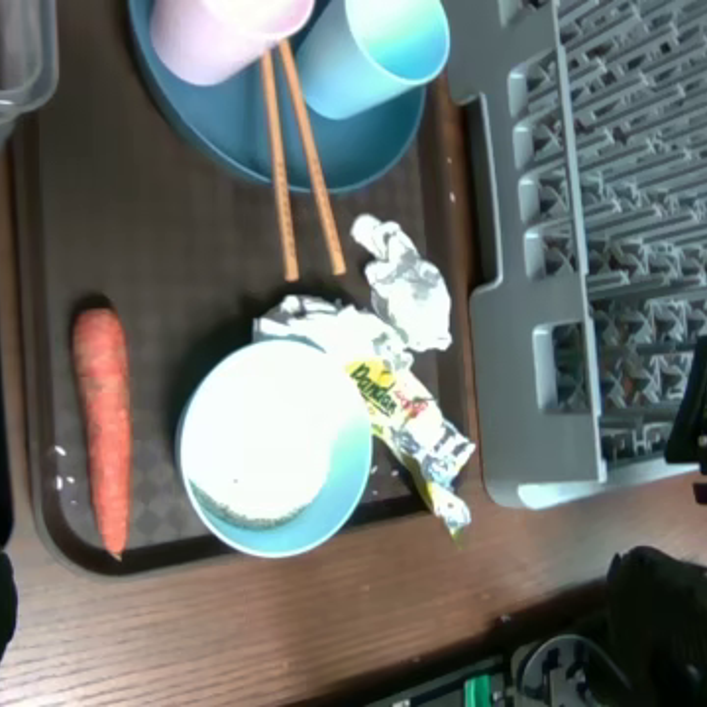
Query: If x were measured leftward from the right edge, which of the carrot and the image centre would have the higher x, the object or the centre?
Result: the object
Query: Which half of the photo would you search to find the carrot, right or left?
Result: left
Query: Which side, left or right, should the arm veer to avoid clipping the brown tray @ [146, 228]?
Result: right
